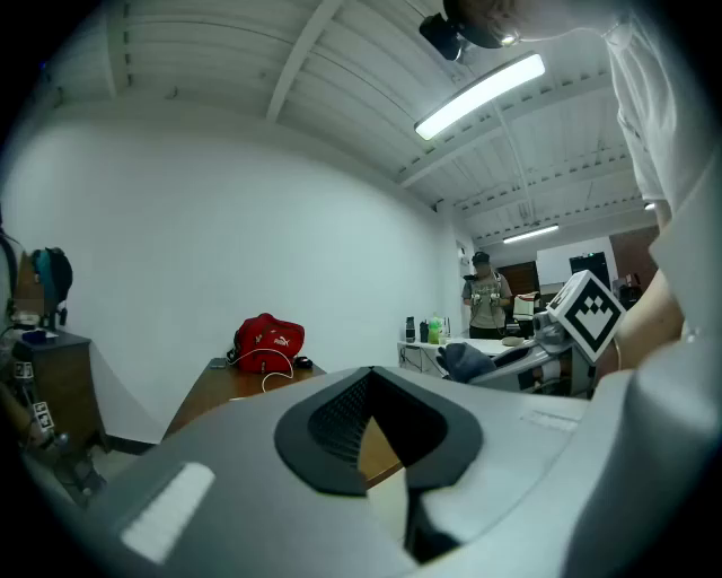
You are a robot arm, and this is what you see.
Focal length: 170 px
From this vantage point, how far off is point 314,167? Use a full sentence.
In this image, the depth of point 314,167 is roughly 134.2 centimeters.
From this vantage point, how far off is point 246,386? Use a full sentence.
In this image, the depth of point 246,386 is roughly 54.6 centimeters.
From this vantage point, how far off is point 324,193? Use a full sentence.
In this image, the depth of point 324,193 is roughly 137.6 centimeters.
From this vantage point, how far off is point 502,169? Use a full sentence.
In this image, the depth of point 502,169 is roughly 176.5 centimeters.
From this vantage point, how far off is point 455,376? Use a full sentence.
In this image, the depth of point 455,376 is roughly 18.9 centimeters.
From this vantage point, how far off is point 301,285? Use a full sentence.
In this image, the depth of point 301,285 is roughly 117.3 centimeters.
